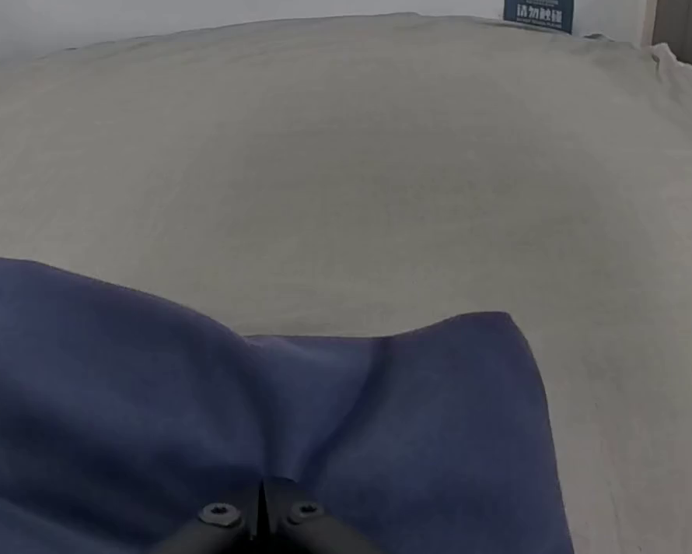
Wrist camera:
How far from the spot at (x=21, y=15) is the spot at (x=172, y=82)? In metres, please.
Best guess: 1.000 m.

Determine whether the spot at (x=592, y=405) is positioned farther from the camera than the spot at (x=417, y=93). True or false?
False.

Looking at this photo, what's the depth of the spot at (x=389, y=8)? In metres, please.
It's 0.912 m away.

